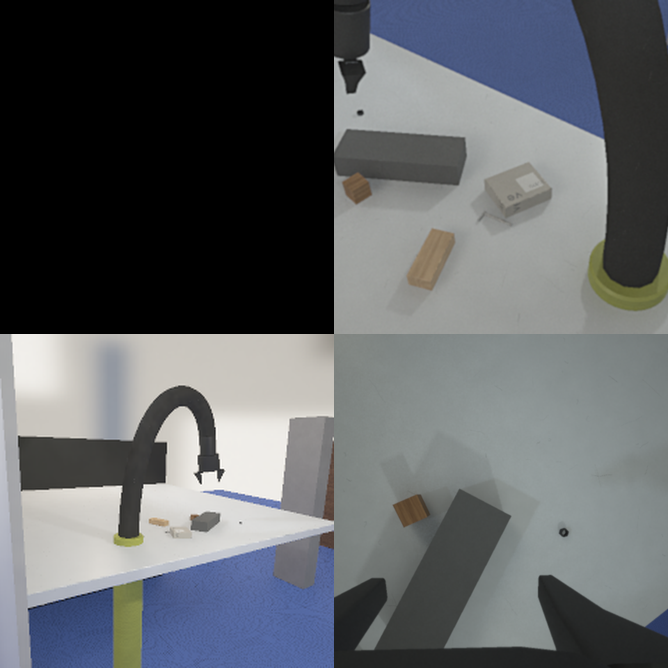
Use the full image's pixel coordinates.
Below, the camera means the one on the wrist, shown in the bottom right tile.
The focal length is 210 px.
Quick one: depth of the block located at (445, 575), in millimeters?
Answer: 197 millimeters
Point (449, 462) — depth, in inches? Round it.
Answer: 9 inches
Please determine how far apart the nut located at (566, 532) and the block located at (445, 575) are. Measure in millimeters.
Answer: 150 millimeters
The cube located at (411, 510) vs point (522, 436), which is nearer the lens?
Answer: the cube located at (411, 510)
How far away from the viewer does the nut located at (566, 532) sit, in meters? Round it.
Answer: 0.26 meters
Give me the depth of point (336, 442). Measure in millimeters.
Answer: 204 millimeters
